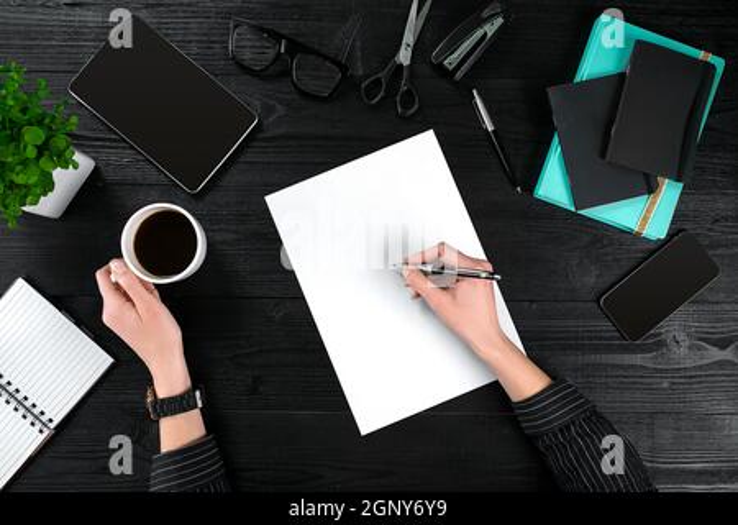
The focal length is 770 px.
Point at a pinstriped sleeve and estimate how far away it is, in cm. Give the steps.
Location: (579, 443)
Edge pixels: (527, 399), (640, 491)
Apparent span = sqrt((640 - 527)^2 + (491 - 399)^2) = 146 px
Real span ≈ 16.6 cm
Depth = focal length * real span / apparent span = 770 * 16.6 / 146 = 87.5 cm
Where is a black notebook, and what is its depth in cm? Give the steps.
Location: (661, 112)
Edge pixels: (648, 173), (673, 51)
Apparent span = sqrt((673 - 648)^2 + (173 - 51)^2) = 125 px
Real span ≈ 14.2 cm
Depth = focal length * real span / apparent span = 770 * 14.2 / 125 = 87.5 cm
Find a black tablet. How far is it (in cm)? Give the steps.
Location: (164, 105)
Edge pixels: (95, 54), (230, 153)
Apparent span = sqrt((230 - 95)^2 + (153 - 54)^2) = 167 px
Real span ≈ 19.1 cm
Depth = focal length * real span / apparent span = 770 * 19.1 / 167 = 88.1 cm
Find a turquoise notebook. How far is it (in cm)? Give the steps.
Location: (555, 159)
Edge pixels: (610, 223), (630, 23)
Apparent span = sqrt((630 - 610)^2 + (223 - 23)^2) = 201 px
Real span ≈ 23.4 cm
Depth = focal length * real span / apparent span = 770 * 23.4 / 201 = 89.6 cm
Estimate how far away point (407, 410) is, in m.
0.897
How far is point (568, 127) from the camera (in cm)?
88.7
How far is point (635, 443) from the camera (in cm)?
90.4
